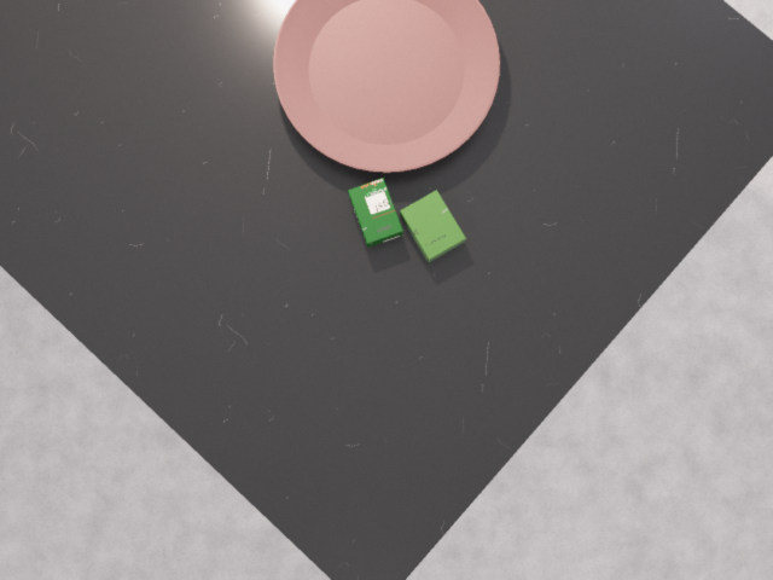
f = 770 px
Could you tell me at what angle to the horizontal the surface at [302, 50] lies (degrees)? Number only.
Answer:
29
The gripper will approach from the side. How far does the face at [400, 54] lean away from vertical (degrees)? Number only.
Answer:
90
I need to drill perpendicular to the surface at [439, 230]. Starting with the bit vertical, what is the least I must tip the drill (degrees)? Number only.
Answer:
0
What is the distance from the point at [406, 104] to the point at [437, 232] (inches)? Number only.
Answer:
6.4
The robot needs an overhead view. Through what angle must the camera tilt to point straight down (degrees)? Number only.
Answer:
7
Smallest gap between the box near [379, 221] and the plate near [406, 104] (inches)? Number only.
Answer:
0.3
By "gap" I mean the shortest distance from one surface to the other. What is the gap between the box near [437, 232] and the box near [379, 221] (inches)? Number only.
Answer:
0.2
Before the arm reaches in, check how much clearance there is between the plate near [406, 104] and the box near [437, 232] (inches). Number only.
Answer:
1.2
